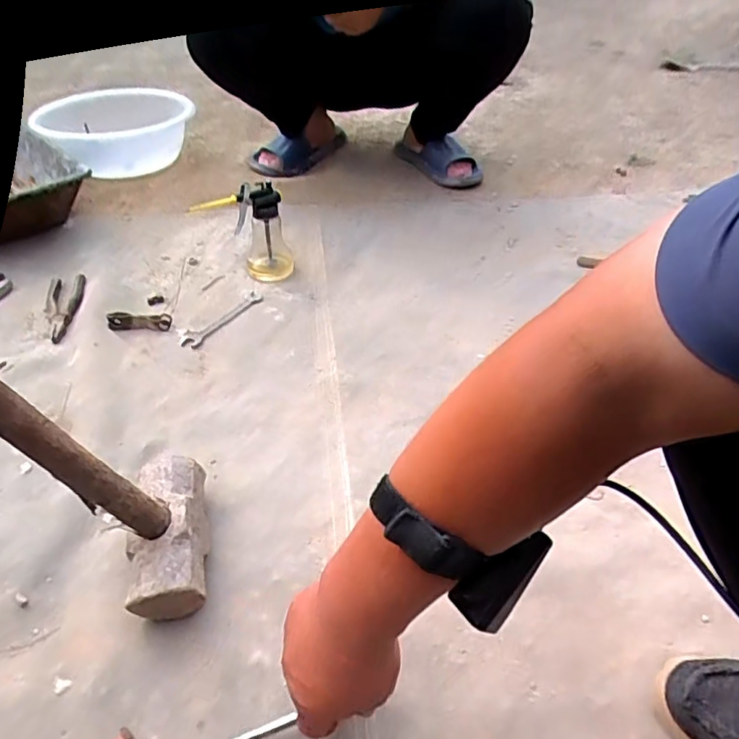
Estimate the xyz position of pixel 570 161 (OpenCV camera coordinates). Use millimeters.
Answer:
(432, -448, 1229)

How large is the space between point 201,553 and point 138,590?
6.3 centimetres

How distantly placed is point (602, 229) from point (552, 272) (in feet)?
0.557

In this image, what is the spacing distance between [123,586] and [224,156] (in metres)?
1.105

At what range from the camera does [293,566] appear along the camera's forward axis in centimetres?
57.4

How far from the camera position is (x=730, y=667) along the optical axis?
476 mm

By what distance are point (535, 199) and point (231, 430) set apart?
75.8cm

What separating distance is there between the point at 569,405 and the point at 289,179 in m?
1.169

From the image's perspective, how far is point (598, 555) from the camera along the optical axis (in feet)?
1.916

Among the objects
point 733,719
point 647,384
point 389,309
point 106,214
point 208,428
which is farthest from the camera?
point 106,214

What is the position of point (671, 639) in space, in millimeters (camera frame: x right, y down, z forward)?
(281, 251, 532)

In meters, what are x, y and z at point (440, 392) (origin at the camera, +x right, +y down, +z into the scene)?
(0.095, 0.031, 0.767)

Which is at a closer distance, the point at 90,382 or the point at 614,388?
the point at 614,388

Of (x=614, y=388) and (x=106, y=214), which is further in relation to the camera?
(x=106, y=214)

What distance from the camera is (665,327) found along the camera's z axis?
0.214m

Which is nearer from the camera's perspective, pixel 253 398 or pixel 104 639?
pixel 104 639

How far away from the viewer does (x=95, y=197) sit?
116.7 cm

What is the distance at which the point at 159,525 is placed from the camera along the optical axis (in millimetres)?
522

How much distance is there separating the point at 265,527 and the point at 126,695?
191 mm

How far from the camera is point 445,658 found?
0.511 m

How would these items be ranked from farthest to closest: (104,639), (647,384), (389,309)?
(389,309) > (104,639) > (647,384)

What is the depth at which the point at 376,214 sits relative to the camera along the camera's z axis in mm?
1105

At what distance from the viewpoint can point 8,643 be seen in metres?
0.515
